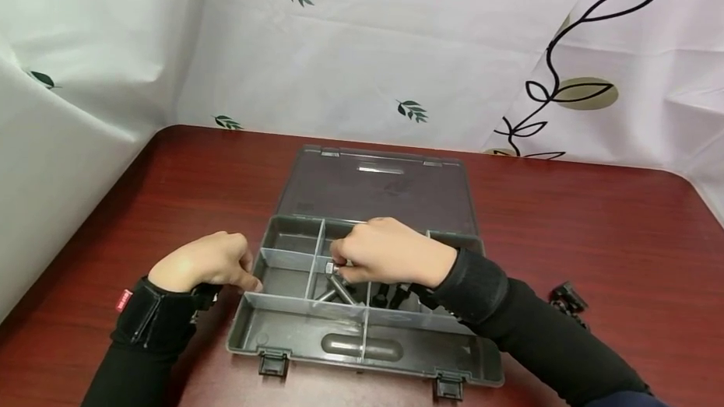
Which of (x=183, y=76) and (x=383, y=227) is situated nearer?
(x=383, y=227)

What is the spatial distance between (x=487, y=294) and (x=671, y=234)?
1.510 ft

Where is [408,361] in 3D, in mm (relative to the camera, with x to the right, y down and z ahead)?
(55, 206, 444)

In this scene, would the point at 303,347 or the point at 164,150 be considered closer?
the point at 303,347

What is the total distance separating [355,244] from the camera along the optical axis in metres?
0.36

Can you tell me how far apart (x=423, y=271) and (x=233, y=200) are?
36.9 centimetres

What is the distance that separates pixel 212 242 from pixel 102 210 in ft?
0.98

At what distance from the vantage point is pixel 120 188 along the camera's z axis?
0.58 metres

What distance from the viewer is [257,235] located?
0.54 metres

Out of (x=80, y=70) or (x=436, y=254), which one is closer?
(x=436, y=254)

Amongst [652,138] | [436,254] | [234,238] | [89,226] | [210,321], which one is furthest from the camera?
[652,138]

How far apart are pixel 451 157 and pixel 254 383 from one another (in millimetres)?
501

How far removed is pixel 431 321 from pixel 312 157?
1.241 feet

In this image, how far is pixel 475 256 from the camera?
0.34 meters

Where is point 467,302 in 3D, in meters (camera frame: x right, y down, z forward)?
(0.091, 0.094, 0.322)

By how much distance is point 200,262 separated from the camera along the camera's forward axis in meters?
0.35

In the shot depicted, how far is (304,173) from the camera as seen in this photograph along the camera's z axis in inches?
26.31

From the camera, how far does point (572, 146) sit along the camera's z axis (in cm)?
62.8

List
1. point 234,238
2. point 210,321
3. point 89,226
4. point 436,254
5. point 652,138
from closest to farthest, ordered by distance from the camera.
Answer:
point 436,254, point 234,238, point 210,321, point 89,226, point 652,138

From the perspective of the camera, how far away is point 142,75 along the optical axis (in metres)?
0.48

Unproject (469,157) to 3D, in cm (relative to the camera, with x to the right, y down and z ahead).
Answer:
(20.1, -9.5, 67.7)

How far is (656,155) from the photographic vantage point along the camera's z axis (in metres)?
0.63

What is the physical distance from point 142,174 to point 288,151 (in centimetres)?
25.1
